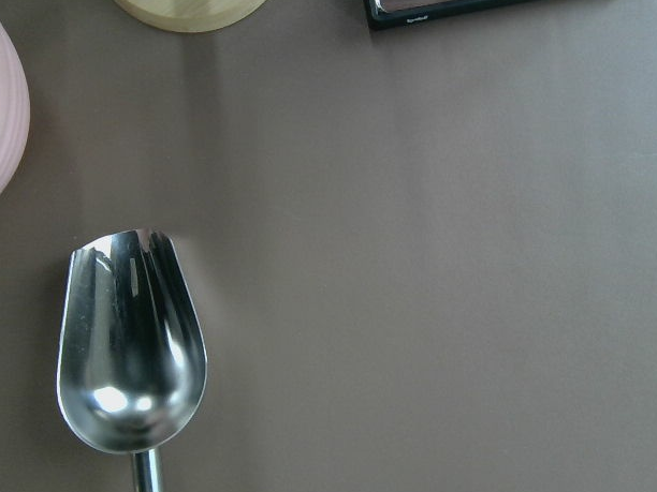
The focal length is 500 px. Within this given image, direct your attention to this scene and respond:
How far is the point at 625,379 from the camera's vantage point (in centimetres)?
36.5

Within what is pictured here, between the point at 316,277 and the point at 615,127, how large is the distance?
249mm

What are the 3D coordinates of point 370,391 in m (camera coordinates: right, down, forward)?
(0.031, 0.106, 0.362)

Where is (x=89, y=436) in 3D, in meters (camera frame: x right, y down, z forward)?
(-0.151, 0.121, 0.315)

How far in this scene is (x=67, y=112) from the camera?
36.1 centimetres

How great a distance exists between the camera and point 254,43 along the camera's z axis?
0.365m

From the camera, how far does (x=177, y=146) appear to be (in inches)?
14.27

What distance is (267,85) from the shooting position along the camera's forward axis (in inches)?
14.36

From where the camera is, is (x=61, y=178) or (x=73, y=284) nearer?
(x=73, y=284)

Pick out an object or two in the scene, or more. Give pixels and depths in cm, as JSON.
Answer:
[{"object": "scoop", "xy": [132, 355], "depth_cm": 33.5}]

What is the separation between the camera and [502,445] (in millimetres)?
362

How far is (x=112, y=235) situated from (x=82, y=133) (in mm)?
80

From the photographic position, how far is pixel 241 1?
357mm

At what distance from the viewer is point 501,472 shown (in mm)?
362

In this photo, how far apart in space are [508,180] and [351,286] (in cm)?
14.0

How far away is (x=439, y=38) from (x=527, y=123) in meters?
0.091

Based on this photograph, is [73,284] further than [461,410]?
No
